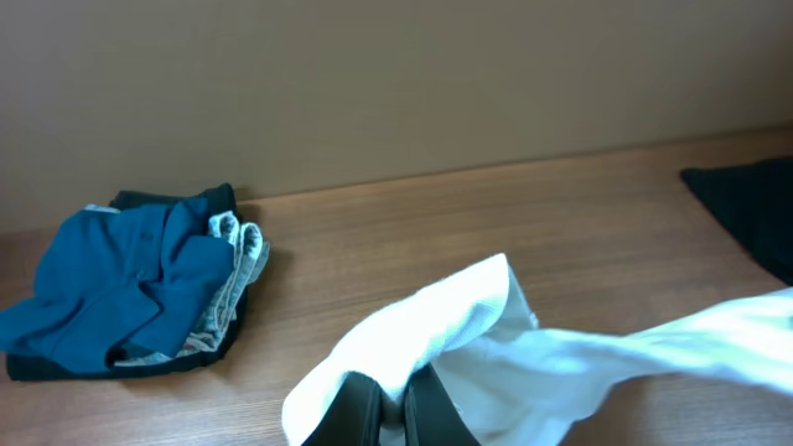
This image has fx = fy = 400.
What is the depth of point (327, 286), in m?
0.571
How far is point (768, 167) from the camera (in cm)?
66.7
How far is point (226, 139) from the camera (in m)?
0.596
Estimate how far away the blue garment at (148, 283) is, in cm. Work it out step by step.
Real size ≈ 22.6 cm
Endpoints: (32, 297), (228, 275)
Size in pixels = √((228 − 32)² + (297 − 275)²) = 197 px
Distance from the camera = focal length × real size ÷ size in pixels = 400 × 22.6 ÷ 197 = 45.9 cm
